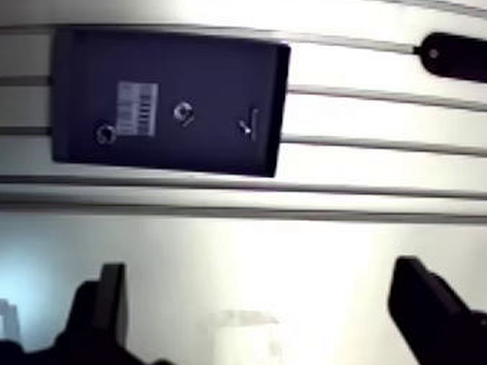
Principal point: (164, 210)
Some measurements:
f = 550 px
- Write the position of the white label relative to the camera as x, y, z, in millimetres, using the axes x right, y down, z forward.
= (-23, -95, 509)
